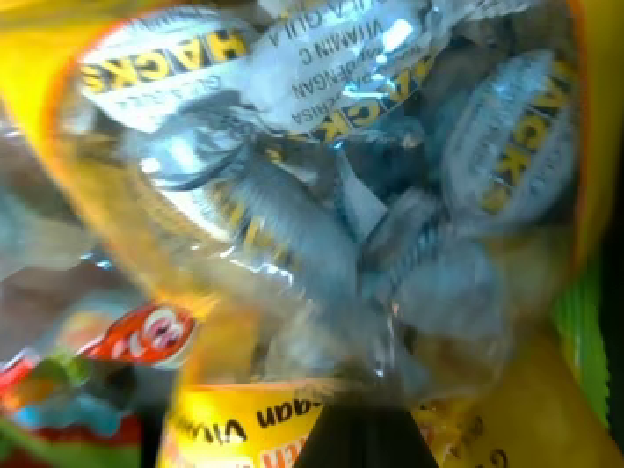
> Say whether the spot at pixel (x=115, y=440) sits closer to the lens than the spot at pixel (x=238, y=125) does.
No
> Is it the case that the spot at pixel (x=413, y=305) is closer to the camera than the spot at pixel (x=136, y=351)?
Yes
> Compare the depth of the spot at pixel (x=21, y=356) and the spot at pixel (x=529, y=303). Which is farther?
The spot at pixel (x=21, y=356)
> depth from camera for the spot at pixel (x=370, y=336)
0.083 meters
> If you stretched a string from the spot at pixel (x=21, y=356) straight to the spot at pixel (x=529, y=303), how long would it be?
0.109 meters
